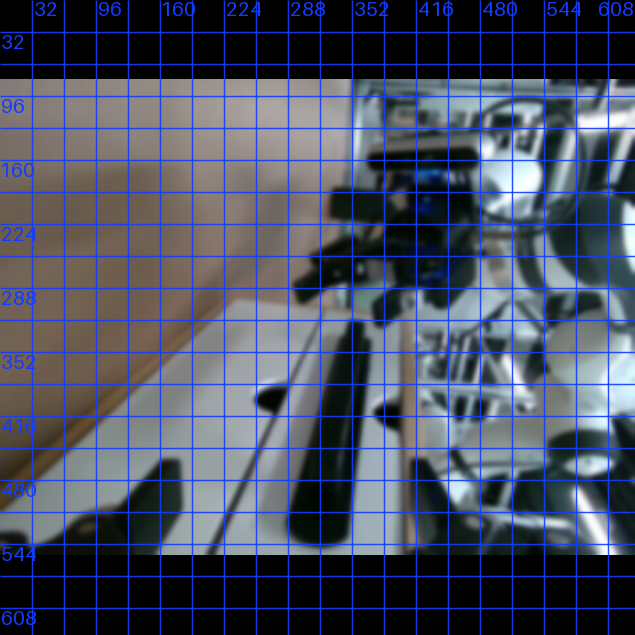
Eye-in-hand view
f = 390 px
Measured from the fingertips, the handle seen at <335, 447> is 2.5 cm away.
